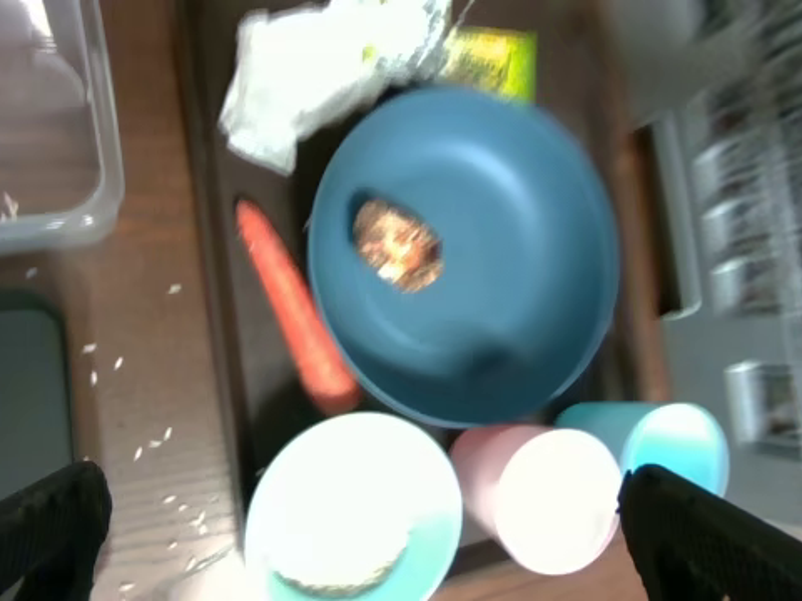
Someone sees this photo reflected in a mirror. Which half, left or right, should they look at to find the cup?
Left.
Suppose the cup was the goal and the gripper had been traveling to the left as the camera sees it. Has it overshot or stopped short?
Overshot.
